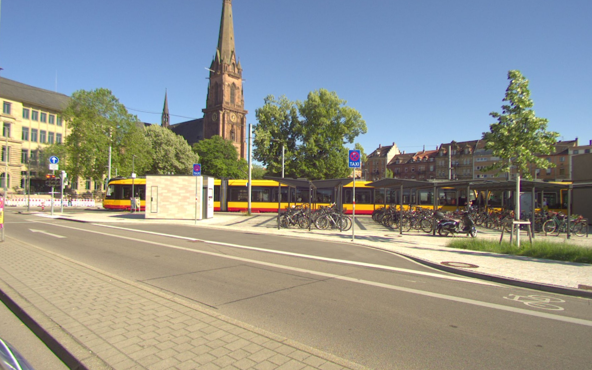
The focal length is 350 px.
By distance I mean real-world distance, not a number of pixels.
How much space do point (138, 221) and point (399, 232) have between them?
50.8ft

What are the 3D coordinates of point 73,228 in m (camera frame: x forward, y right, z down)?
(16.72, -10.97, 2.07)

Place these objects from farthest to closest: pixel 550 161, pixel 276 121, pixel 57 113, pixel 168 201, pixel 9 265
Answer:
pixel 57 113 → pixel 276 121 → pixel 168 201 → pixel 550 161 → pixel 9 265

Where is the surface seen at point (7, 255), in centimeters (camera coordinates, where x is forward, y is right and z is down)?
(763, -652, 154)

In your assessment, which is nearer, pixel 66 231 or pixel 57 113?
pixel 66 231

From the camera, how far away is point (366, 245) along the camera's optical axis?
36.9 feet

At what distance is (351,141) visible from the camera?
2428 inches

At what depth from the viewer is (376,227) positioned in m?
19.4

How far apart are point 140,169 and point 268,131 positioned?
3328 cm

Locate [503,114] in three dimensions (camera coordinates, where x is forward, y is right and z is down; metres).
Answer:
(11.74, 6.93, -2.29)

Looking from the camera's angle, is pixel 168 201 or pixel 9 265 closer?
pixel 9 265

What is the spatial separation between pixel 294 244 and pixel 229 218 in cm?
1447

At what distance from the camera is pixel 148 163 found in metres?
65.2

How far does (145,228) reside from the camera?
55.1ft

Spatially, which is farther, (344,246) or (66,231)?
(66,231)

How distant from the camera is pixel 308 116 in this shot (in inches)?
2371

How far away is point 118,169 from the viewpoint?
62455 mm

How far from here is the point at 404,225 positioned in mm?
17202

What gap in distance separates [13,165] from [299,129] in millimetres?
55332

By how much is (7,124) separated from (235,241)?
245 ft

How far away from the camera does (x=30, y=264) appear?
655 centimetres

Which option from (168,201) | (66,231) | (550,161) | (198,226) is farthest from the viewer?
(168,201)

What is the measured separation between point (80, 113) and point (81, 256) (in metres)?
63.8
